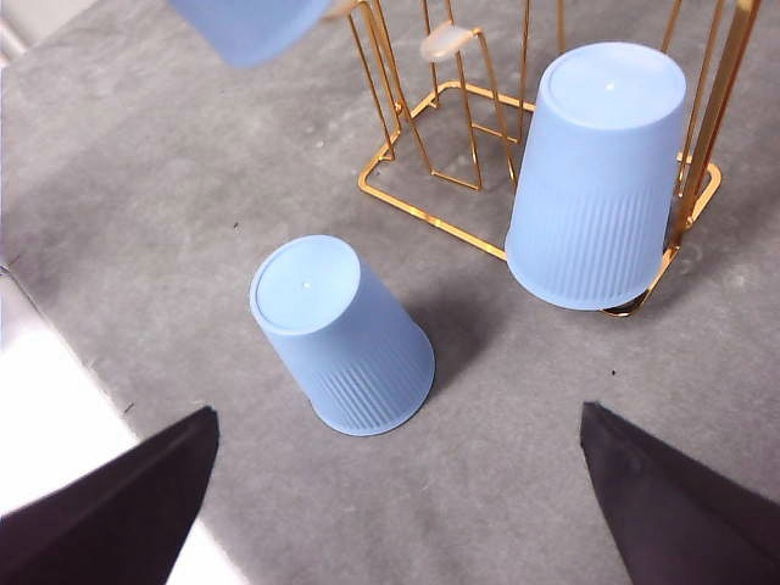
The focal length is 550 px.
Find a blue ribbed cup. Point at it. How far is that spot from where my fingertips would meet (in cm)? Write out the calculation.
Where the fingertips would meet: at (404, 422), depth ≈ 12.3 cm
Blue ribbed cup: at (347, 341), depth ≈ 25.7 cm
Ahead = object depth − fingertip depth = 25.7 − 12.3 = 13.4 cm
Right of the fingertips ≈ -2.5 cm
Down from the fingertips ≈ -0.6 cm
Distance = √(ahead² + right² + down²) = √(13.4² + (-2.5)² + (-0.6)²) = 13.6 cm
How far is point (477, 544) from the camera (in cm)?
28.0
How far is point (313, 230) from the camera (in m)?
0.420
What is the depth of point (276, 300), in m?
0.258
